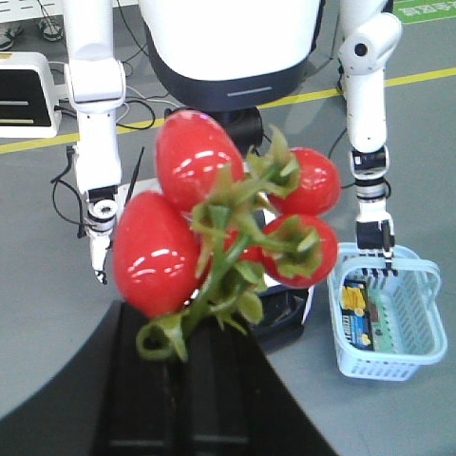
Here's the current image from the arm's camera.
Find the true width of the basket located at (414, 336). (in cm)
25.9 cm
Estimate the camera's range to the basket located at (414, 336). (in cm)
116.7 cm
